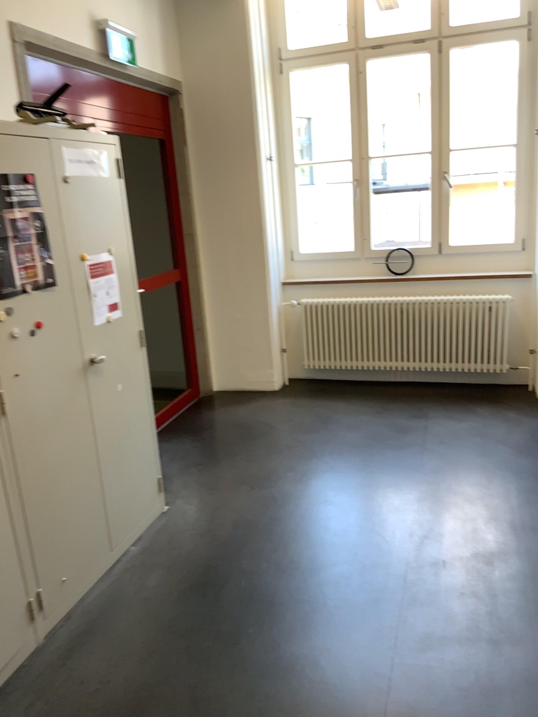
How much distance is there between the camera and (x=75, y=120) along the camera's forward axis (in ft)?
11.1

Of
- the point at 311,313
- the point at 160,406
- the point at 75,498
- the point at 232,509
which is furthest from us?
the point at 311,313

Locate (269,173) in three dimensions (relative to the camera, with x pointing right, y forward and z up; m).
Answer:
(0.01, 4.92, 1.45)

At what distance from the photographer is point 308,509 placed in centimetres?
307

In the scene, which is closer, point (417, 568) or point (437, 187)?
point (417, 568)

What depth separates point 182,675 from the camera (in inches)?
80.9

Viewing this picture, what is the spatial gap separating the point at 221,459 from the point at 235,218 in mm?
1983

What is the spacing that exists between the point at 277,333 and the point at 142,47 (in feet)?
7.59

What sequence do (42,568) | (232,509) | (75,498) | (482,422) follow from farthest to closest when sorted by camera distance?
(482,422) > (232,509) > (75,498) > (42,568)

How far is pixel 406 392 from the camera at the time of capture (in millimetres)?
4695

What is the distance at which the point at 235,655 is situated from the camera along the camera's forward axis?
6.95 ft

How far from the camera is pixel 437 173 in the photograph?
15.6 feet

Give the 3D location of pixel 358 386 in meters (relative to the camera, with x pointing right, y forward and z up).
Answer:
(0.74, 4.87, -0.29)

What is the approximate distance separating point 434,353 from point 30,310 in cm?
337

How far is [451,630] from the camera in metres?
2.17

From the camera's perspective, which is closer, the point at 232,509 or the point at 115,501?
the point at 115,501

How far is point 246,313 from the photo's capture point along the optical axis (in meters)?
4.89

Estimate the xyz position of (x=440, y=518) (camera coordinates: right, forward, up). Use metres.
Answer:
(0.83, 2.90, -0.81)

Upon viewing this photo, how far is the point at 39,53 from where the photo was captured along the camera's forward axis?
9.85 ft

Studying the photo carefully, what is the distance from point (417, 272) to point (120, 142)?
8.18 ft

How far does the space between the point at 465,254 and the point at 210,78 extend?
2359mm

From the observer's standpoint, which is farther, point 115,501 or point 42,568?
point 115,501

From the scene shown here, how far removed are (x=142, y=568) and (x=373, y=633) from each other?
1059 millimetres
